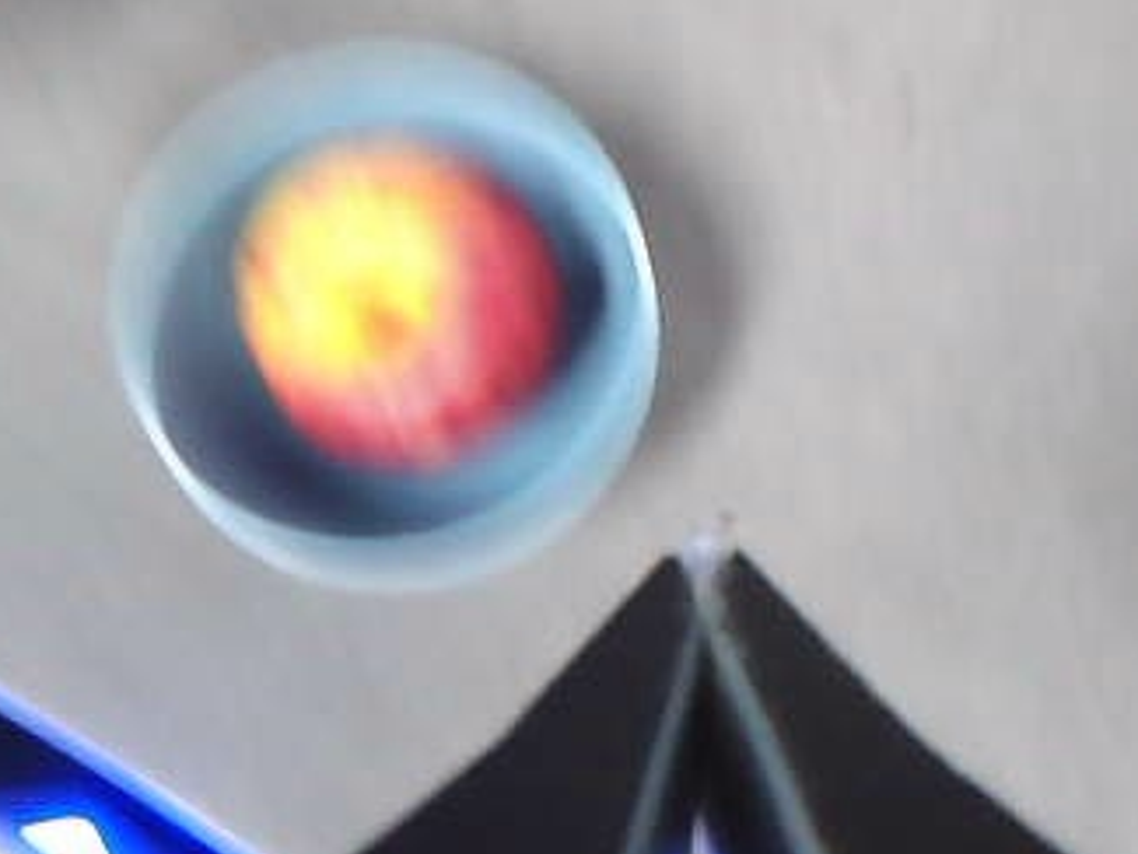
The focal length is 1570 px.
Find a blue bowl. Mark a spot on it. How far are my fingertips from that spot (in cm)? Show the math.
Where the fingertips would meet: at (709, 593), depth ≈ 13.4 cm
Blue bowl: at (327, 519), depth ≈ 37.1 cm
Ahead = object depth − fingertip depth = 37.1 − 13.4 = 23.7 cm
Right of the fingertips ≈ -9.0 cm
Down from the fingertips ≈ 2.9 cm
Straight-line distance = √(ahead² + right² + down²) = √(23.7² + (-9.0)² + 2.9²) = 25.5 cm
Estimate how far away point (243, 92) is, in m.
0.43
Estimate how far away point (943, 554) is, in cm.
41.4
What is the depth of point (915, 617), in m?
0.41
